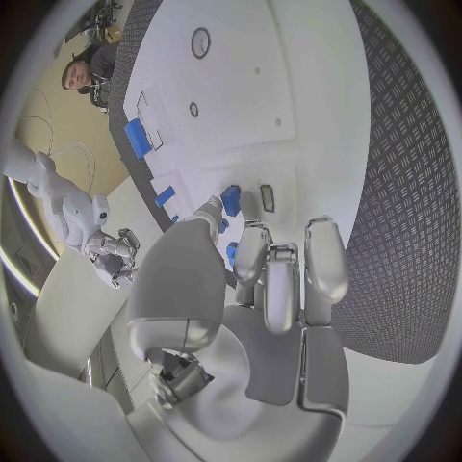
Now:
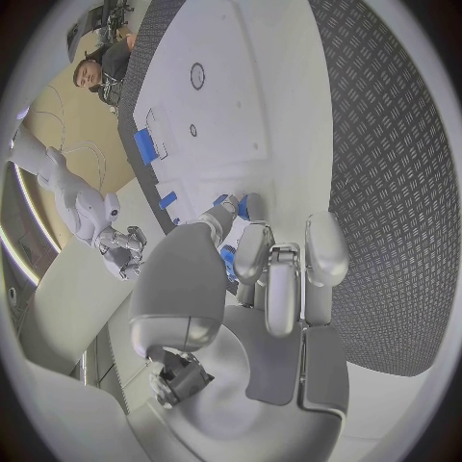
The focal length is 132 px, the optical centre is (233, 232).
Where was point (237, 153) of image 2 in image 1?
[252, 132]
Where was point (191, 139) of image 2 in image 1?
[191, 121]
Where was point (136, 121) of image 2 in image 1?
[126, 112]
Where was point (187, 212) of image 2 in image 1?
[186, 208]
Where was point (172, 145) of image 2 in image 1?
[168, 132]
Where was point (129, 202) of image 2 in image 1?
[124, 202]
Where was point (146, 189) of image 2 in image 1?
[141, 187]
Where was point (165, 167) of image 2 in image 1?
[160, 159]
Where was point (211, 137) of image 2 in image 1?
[217, 114]
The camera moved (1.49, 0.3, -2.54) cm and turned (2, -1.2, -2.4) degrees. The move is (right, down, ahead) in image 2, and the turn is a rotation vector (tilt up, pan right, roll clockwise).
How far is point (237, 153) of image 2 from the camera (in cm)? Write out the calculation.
Same point in image 1: (252, 132)
Lens distortion: too large to triangulate
Estimated depth: about 11.4 cm
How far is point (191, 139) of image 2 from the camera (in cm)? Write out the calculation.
Same point in image 1: (191, 121)
Lens distortion: too large to triangulate
Estimated depth: about 14.3 cm
